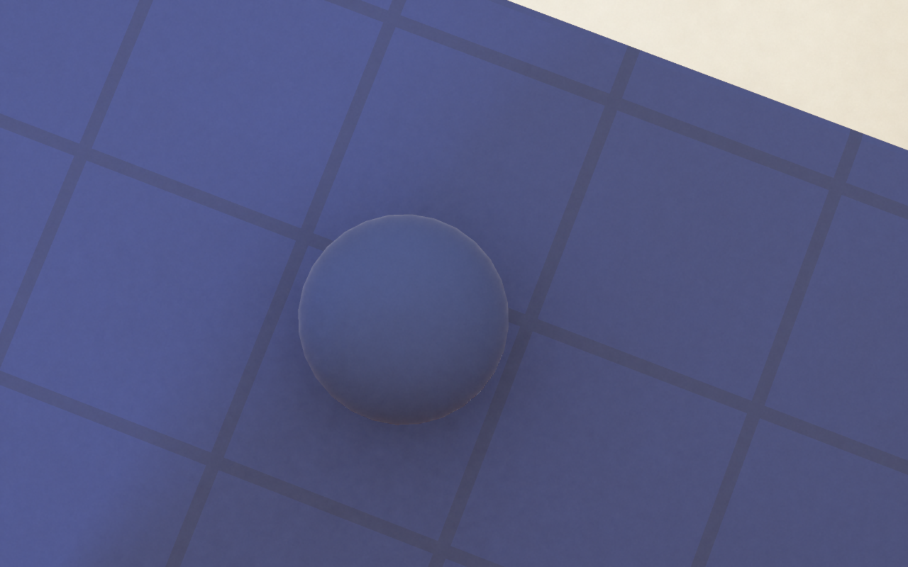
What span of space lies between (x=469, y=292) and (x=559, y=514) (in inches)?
2.21

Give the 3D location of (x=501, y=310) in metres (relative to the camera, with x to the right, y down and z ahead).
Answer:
(0.009, 0.005, 0.355)

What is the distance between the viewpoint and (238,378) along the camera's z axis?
0.381 meters

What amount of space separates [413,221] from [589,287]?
1.82 inches

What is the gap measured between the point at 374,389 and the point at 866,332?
103 mm

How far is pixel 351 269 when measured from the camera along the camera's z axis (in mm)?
348

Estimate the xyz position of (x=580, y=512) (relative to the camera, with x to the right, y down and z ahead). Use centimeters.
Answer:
(2.5, 4.5, 37.8)

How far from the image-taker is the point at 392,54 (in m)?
0.389

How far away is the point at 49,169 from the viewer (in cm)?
38.7

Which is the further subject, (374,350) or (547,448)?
(547,448)

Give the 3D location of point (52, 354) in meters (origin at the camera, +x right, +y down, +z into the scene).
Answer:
(-0.080, 0.014, 0.382)

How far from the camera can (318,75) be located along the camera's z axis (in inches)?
15.31

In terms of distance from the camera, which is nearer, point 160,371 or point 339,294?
point 339,294

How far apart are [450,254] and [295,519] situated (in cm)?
6.7

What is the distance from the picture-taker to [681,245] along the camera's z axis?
38.4cm

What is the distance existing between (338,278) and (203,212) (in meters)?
0.049

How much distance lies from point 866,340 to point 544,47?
8.8cm

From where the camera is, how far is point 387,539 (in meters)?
0.377

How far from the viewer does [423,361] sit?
344 mm

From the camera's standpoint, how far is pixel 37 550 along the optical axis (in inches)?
14.85
